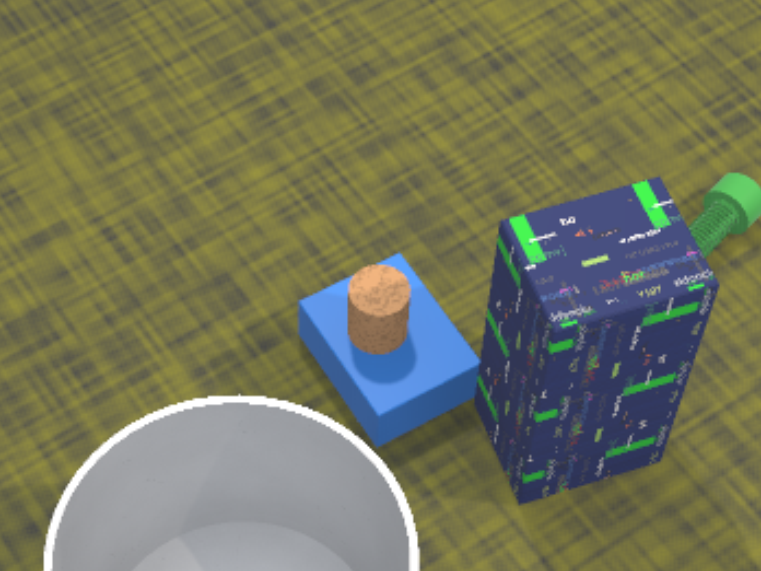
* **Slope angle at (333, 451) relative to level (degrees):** 88
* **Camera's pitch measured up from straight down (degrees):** 35
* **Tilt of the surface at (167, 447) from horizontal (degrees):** 87
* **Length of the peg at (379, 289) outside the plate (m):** 0.030
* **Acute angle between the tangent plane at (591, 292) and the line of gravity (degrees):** 90
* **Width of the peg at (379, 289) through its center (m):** 0.026
